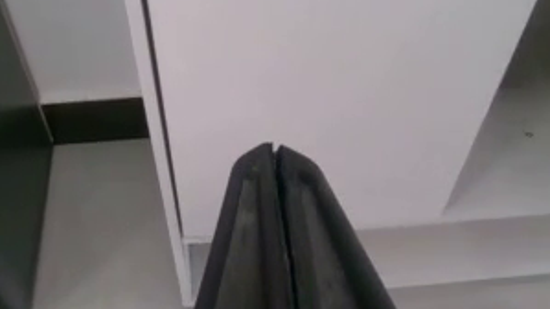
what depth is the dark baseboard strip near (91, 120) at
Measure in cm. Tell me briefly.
I'd estimate 55.5 cm.
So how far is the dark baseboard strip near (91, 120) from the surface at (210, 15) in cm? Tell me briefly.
The distance is about 32.0 cm.
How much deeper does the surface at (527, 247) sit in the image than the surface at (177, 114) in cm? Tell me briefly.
Roughly 19.4 cm farther from the camera.
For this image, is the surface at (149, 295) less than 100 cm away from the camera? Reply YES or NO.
YES
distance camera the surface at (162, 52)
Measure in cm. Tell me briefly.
Maybe 28.2 cm.
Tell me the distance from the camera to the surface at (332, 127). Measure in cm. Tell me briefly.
33.7 cm, roughly.
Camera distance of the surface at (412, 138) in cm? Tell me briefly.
Approximately 35.4 cm.
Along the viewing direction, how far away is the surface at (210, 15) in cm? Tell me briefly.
Roughly 27.1 cm from the viewpoint.
